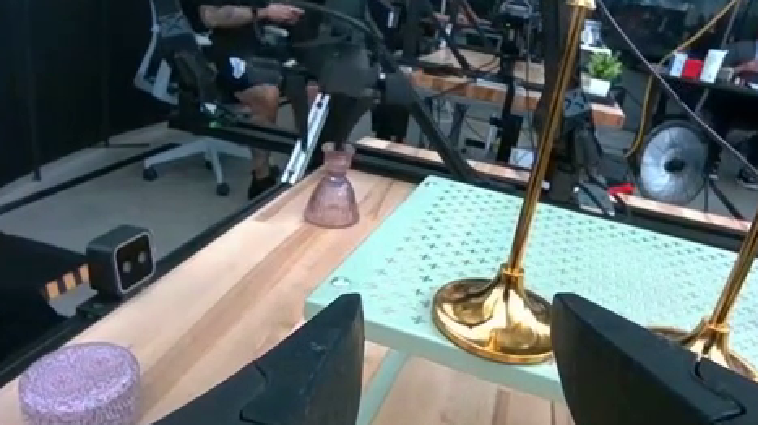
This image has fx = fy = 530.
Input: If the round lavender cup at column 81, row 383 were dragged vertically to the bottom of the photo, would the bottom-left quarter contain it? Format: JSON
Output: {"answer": "yes"}
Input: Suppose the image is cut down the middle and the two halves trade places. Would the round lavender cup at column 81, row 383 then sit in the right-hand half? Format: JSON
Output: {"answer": "yes"}
